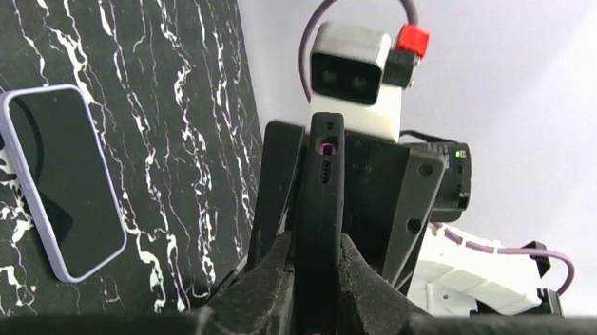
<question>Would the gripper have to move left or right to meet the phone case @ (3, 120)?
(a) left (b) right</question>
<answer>a</answer>
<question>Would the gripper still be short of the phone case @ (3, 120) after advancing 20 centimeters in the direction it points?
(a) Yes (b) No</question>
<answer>b</answer>
